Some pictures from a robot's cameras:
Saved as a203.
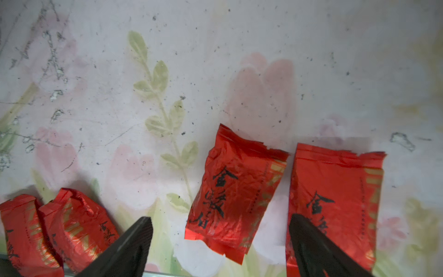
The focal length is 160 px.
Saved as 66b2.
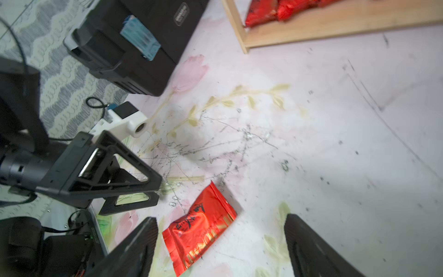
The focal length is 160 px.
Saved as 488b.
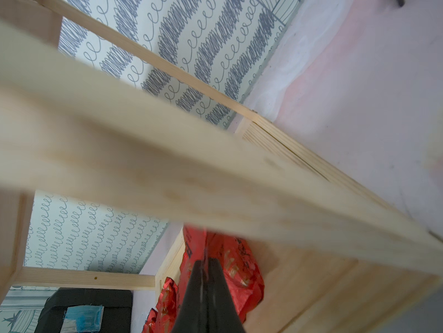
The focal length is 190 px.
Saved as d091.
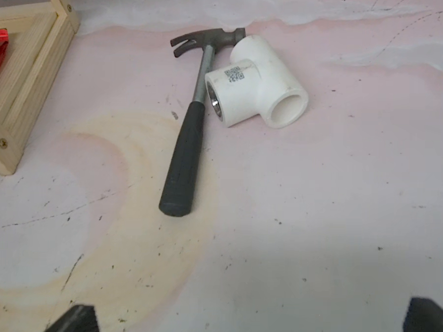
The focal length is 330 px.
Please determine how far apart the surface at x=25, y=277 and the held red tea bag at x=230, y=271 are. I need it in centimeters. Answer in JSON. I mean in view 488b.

{"estimate_cm": 27.9}

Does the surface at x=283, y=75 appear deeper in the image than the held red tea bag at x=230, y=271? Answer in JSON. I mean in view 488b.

{"estimate": true}

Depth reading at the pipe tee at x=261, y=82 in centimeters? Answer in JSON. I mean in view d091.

{"estimate_cm": 21.2}

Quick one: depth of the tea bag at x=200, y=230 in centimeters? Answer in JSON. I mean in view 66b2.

{"estimate_cm": 19.4}

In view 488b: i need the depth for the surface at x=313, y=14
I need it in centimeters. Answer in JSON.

{"estimate_cm": 21.0}

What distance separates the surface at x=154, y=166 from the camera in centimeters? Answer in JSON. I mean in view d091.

{"estimate_cm": 22.8}

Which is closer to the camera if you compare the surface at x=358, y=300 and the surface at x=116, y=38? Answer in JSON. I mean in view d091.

{"estimate": "surface at x=358, y=300"}

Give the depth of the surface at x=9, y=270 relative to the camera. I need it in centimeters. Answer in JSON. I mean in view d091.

{"estimate_cm": 20.2}

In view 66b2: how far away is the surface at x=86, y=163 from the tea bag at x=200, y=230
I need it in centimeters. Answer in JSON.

{"estimate_cm": 14.1}

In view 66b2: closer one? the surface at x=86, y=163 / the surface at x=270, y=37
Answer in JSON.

{"estimate": "surface at x=86, y=163"}

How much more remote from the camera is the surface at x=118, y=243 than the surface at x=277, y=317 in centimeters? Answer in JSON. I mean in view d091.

{"estimate_cm": 3.4}

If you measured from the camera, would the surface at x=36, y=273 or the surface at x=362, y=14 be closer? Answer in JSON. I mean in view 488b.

{"estimate": "surface at x=362, y=14"}

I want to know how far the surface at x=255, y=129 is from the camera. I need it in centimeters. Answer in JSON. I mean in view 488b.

{"estimate_cm": 19.4}

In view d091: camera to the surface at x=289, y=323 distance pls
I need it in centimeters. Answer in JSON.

{"estimate_cm": 16.5}

